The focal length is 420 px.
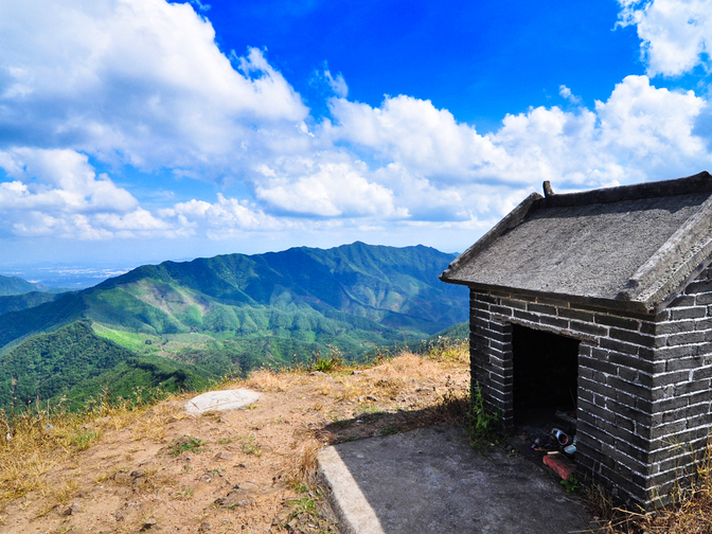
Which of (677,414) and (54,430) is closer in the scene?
(677,414)

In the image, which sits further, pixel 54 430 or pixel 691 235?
pixel 54 430

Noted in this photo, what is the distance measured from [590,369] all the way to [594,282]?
34.7 inches

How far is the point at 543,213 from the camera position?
612 cm

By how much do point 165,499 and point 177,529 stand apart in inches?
23.6

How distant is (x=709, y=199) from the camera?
3.60 m

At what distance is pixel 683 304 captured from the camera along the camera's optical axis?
3.51 metres

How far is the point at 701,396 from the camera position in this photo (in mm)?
3692

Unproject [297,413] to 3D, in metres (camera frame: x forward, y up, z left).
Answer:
(7.12, -2.55, 1.00)

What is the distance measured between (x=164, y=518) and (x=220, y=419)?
2.66 meters

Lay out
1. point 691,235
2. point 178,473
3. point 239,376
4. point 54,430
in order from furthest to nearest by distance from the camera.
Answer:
point 239,376 → point 54,430 → point 178,473 → point 691,235

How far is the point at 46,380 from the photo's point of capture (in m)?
80.0

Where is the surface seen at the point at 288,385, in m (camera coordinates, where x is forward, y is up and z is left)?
(8.78, -2.52, 1.41)

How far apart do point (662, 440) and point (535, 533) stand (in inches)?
54.6

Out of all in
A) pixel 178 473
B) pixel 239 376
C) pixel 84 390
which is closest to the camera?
pixel 178 473

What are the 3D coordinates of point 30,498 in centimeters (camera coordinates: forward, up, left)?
(476, -265, 370)

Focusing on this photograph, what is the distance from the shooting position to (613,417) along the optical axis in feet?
12.4

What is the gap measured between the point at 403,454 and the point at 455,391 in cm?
288

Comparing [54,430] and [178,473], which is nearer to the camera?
[178,473]

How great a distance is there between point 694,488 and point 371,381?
5732 mm

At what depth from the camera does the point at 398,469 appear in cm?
485

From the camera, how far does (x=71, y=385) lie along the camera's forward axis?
7293 cm

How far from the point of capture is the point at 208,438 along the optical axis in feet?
20.3
